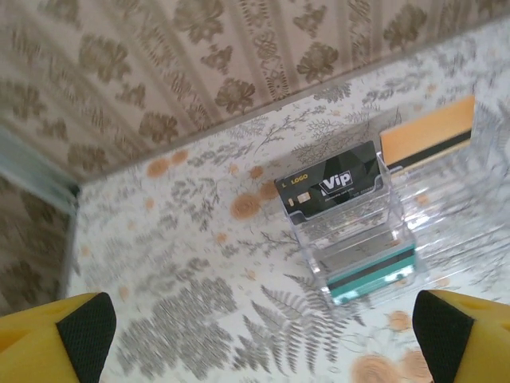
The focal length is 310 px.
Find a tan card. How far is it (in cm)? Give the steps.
Pixel: (426, 140)
Opposite edges: (382, 155), (473, 117)
Apparent size = √((473 − 382)² + (155 − 117)²) = 99 px
Real size ≈ 8.7 cm
Depth = focal length × real size / apparent size = 310 × 8.7 / 99 = 27.2 cm
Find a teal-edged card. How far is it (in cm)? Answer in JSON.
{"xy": [370, 277], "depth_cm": 29.2}
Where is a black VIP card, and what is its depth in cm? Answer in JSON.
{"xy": [331, 186], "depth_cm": 28.8}
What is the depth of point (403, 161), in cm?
29.0
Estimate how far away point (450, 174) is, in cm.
35.6
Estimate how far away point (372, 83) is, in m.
0.47
